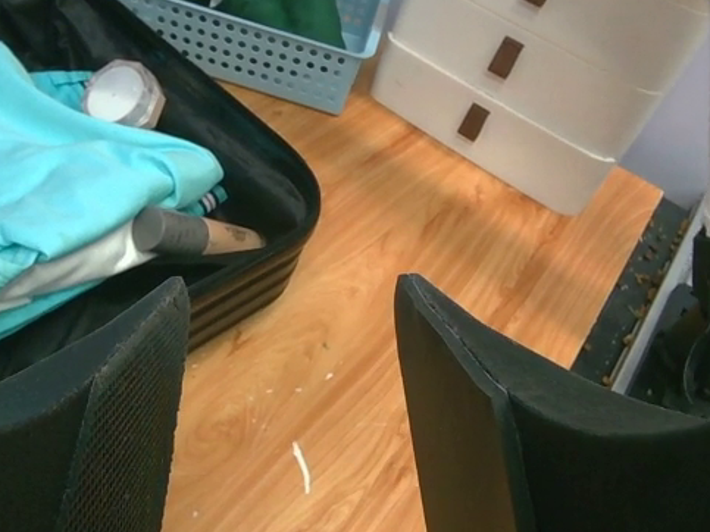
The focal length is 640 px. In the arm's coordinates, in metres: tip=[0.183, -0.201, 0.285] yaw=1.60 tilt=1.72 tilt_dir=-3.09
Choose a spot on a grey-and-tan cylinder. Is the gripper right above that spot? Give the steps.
Grey-and-tan cylinder: at (199, 235)
Going straight down, the gripper lands: below the picture
Error right in the picture ≈ -0.031 m
Error up in the picture ≈ 0.210 m
Picture right, in the arm's axes = (cos(yaw), sin(yaw)) = (cos(1.60), sin(1.60)) = (-0.029, 1.000)
Picture up, in the arm's axes = (-sin(yaw), cos(yaw)) = (-1.000, -0.029)
Move = error right · picture right + error up · picture up = -0.031 · (-0.029, 1.000) + 0.210 · (-1.000, -0.029) = (-0.209, -0.037) m
Goal = tip + move = (0.183, -0.201) + (-0.209, -0.037) = (-0.026, -0.238) m
Length of the move = √((-0.209)² + (-0.037)²) = 0.212 m
Lined up (within 0.02 m)? 0.212 ≥ 0.02, so no
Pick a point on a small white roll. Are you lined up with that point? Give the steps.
Small white roll: at (122, 91)
Going straight down, the gripper lands: below the picture
Error right in the picture ≈ -0.115 m
Error up in the picture ≈ 0.353 m
Picture right, in the arm's axes = (cos(yaw), sin(yaw)) = (cos(1.60), sin(1.60)) = (-0.029, 1.000)
Picture up, in the arm's axes = (-sin(yaw), cos(yaw)) = (-1.000, -0.029)
Move = error right · picture right + error up · picture up = -0.115 · (-0.029, 1.000) + 0.353 · (-1.000, -0.029) = (-0.350, -0.125) m
Goal = tip + move = (0.183, -0.201) + (-0.350, -0.125) = (-0.167, -0.326) m
Length of the move = √((-0.350)² + (-0.125)²) = 0.372 m
Lined up (within 0.02 m)? 0.372 ≥ 0.02, so no
